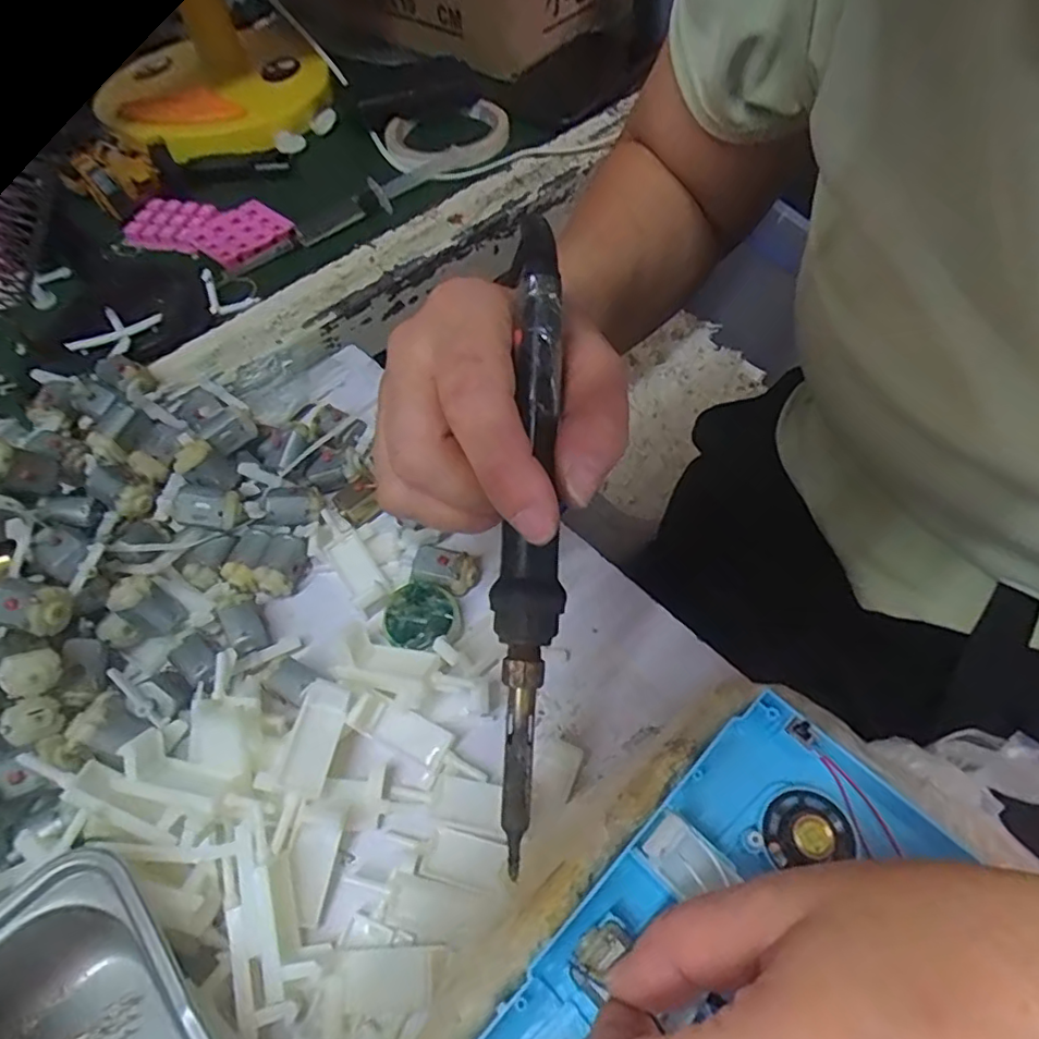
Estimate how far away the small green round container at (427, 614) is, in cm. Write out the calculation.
Endpoints: (383, 616), (461, 616)
Physical size ≈ 3.4 cm
Size in pixels = 461 − 383 = 78 px
Focal length ≈ 650 px
Depth = focal length × physical size ÷ size in pixels = 650 × 3.4 ÷ 78 = 28.3 cm
